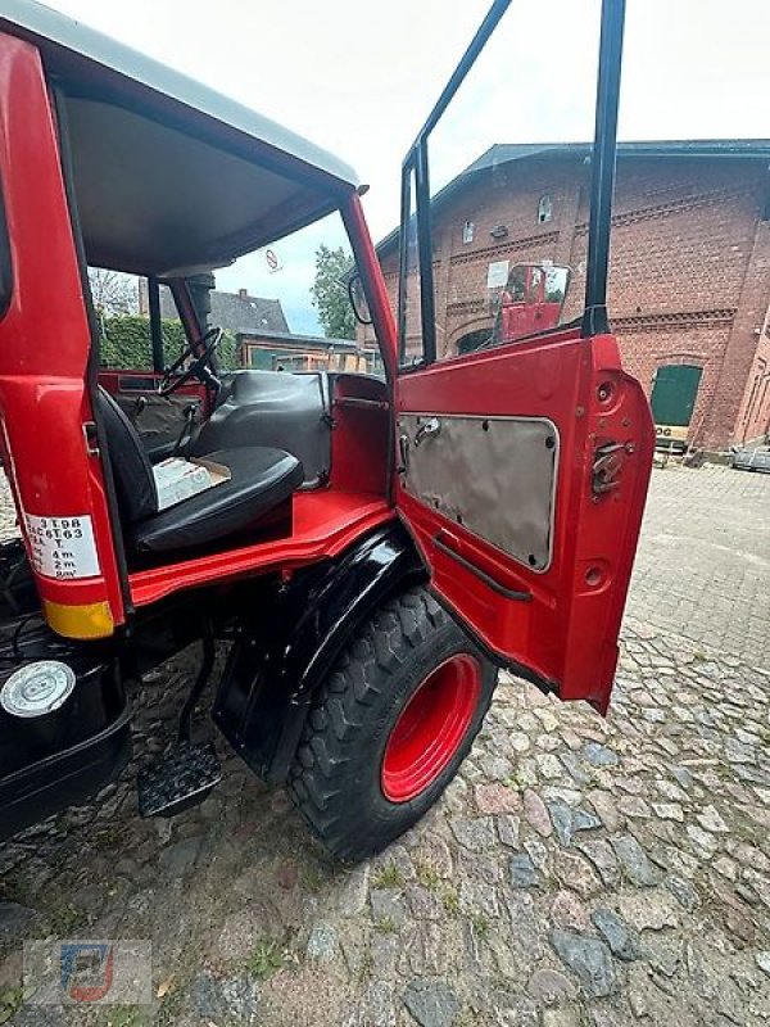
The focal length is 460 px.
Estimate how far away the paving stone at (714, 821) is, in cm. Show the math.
Edge pixels: (704, 807), (723, 834)
Real span ≈ 13.4 cm
Span in pixels = √((723 − 704)² + (834 − 807)²) = 33 px
Depth = focal length × real span / span in pixels = 460 × 13.4 / 33 = 186.8 cm
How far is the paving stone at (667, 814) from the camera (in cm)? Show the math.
Edge pixels: (652, 809), (683, 813)
Real span ≈ 13.2 cm
Span in pixels = √((683 − 652)² + (813 − 809)²) = 31 px
Depth = focal length × real span / span in pixels = 460 × 13.2 / 31 = 195.9 cm
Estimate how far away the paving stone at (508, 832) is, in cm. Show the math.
Edge pixels: (509, 814), (509, 847)
Real span ≈ 12.9 cm
Span in pixels = 847 − 814 = 33 px
Depth = focal length × real span / span in pixels = 460 × 12.9 / 33 = 179.8 cm
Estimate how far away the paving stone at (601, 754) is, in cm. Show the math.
Edge pixels: (580, 750), (617, 762)
Real span ≈ 18.5 cm
Span in pixels = √((617 − 580)² + (762 − 750)²) = 39 px
Depth = focal length × real span / span in pixels = 460 × 18.5 / 39 = 218.2 cm
